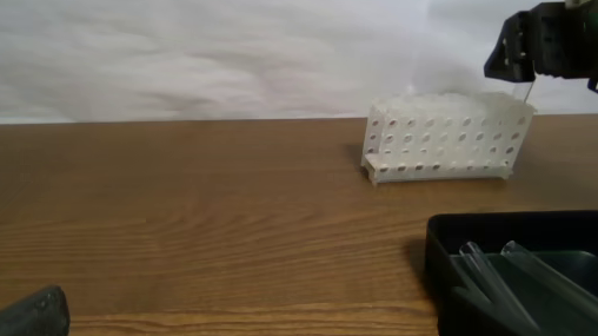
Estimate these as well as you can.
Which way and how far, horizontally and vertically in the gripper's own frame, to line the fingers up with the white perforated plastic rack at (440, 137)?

right: 20.1 cm and down: 9.3 cm

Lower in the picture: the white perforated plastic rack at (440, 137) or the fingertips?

the fingertips

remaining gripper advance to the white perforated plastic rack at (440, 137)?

roughly 36.1 cm

